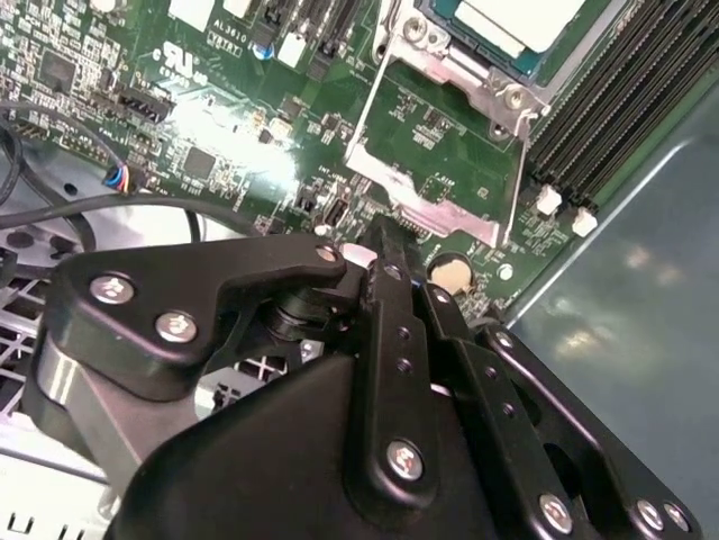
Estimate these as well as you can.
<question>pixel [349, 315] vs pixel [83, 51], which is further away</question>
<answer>pixel [83, 51]</answer>
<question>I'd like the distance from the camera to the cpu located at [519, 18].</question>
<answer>15.4 cm</answer>
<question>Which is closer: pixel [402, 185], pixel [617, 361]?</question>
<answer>pixel [617, 361]</answer>
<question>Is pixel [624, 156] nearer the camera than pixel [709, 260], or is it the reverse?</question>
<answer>pixel [709, 260]</answer>
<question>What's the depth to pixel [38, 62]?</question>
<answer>16.4 cm</answer>
